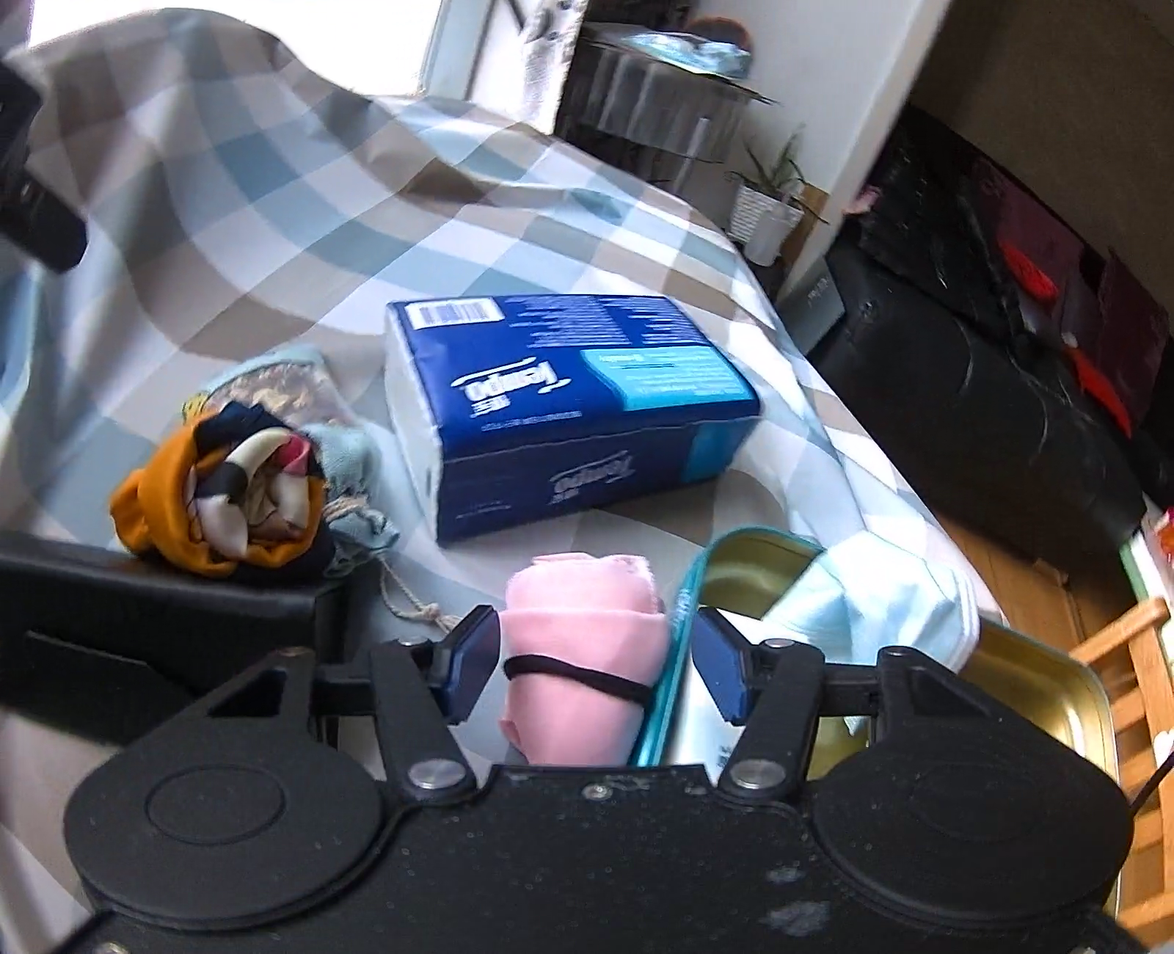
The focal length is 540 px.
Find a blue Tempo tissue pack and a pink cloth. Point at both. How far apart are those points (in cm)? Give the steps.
Blue Tempo tissue pack: pixel (527, 405), depth ≈ 20.0 cm
Pink cloth: pixel (585, 610), depth ≈ 17.0 cm
Gap across the image ≈ 7.3 cm
Depth gap = 20.0 − 17.0 = 3.0 cm
Total distance = √(gap across the image² + depth gap²) = √(7.3² + 3.0²) = 7.9 cm
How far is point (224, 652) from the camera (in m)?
0.119
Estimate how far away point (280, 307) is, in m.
0.285
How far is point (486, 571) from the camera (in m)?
0.217
